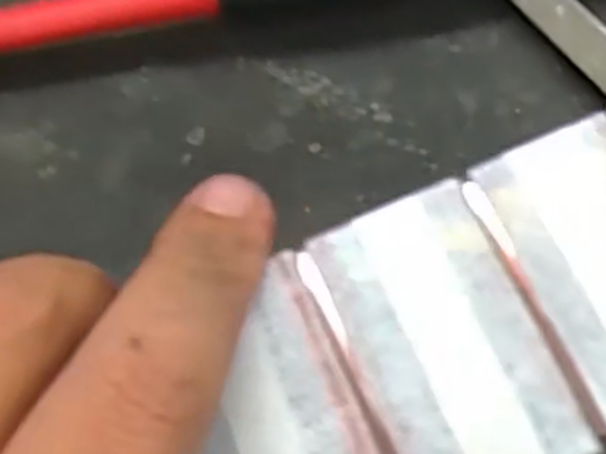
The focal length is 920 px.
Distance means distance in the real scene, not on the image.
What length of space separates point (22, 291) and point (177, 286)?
0.070ft

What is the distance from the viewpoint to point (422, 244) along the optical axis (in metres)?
0.143

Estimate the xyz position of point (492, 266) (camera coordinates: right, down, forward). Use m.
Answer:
(0.029, 0.006, 0.140)

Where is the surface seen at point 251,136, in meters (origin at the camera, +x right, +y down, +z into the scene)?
(-0.015, -0.027, 0.281)

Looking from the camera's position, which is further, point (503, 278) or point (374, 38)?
point (374, 38)

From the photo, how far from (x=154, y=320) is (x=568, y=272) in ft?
0.201

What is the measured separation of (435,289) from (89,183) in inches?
6.47

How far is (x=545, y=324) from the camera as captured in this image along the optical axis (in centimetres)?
13.5

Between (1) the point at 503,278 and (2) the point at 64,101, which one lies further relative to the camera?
(2) the point at 64,101

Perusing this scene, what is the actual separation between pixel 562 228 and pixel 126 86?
0.599ft

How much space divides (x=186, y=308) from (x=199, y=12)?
0.173 m

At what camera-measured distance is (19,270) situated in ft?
0.453

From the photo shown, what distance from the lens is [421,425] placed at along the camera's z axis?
13.2 centimetres

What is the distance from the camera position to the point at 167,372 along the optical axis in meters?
0.118

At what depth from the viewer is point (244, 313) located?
0.137 m

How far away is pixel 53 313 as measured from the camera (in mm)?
132

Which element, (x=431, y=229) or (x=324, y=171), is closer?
(x=431, y=229)

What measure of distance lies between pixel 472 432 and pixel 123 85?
0.633ft

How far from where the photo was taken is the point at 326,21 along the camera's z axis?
0.288 m

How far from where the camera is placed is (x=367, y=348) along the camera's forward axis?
138 millimetres

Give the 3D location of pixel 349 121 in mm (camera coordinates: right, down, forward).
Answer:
(14, -32, 279)
